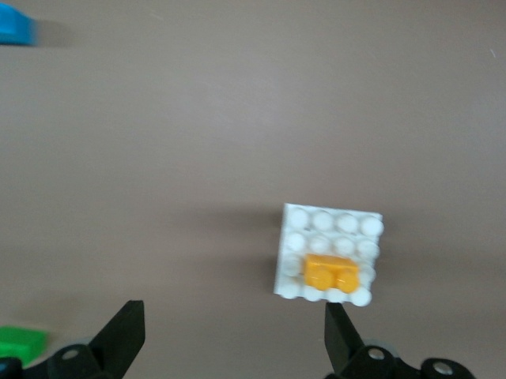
gripper-frame offset to the green brick?
Options: 11.9 inches left, 6.4 inches down, 9.1 inches forward | 11.9 inches right, 6.4 inches down, 9.1 inches forward | 11.9 inches right, 6.4 inches up, 9.1 inches forward | 11.9 inches left, 6.4 inches up, 9.1 inches forward
-> 11.9 inches left, 6.4 inches down, 9.1 inches forward
Does the yellow block lie left or right of the jaws?
Options: right | left
-> right
how far do I still have to push forward to be even with the yellow block
Options: 16.5 inches | 8.0 inches
-> 8.0 inches
